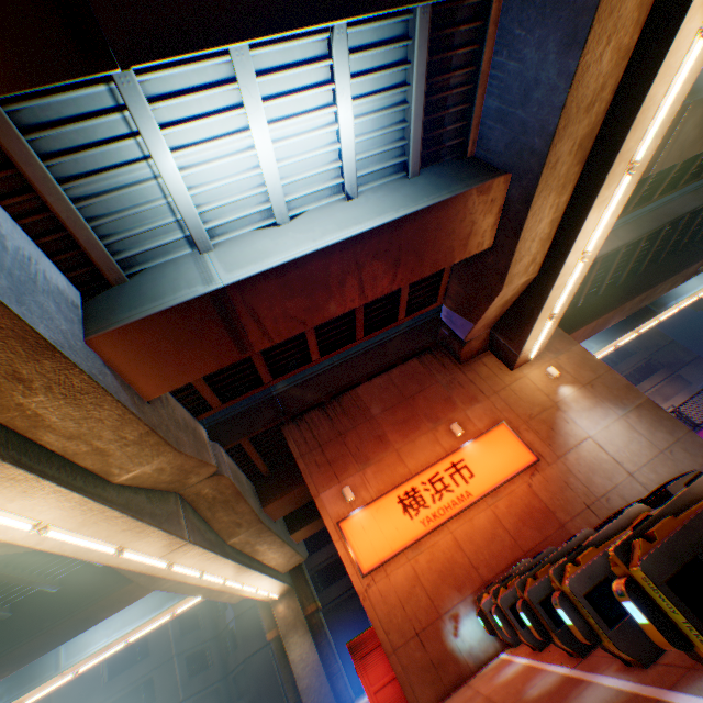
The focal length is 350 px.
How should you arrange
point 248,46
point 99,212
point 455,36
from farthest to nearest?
point 455,36
point 99,212
point 248,46

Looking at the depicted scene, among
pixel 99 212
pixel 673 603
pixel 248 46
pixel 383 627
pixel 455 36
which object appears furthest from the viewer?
pixel 383 627

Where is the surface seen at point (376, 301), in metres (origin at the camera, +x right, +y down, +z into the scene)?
(0.85, -1.72, 12.12)

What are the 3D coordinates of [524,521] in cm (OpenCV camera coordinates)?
(526, 516, 1070)

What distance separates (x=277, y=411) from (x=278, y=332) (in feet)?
20.7

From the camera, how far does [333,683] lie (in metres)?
18.9

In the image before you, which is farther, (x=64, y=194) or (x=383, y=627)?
(x=383, y=627)

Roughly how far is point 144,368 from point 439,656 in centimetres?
1001

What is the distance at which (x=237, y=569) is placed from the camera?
554 inches

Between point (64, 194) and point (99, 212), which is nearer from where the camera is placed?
point (64, 194)

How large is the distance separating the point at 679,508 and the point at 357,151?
8.20 meters

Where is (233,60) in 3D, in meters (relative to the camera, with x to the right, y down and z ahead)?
(-1.85, -4.56, 5.52)

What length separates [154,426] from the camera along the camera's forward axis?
7336 mm

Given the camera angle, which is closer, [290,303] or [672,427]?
[290,303]

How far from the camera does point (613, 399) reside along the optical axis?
12.9 m

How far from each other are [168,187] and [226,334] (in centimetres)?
293

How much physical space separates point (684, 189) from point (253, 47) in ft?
87.2

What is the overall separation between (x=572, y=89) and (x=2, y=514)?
41.3ft

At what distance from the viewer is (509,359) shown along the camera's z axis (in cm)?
1377

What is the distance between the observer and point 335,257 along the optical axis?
760cm

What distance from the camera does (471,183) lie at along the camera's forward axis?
8.31 meters

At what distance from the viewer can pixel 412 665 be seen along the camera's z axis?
890 cm

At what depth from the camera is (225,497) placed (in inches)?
476
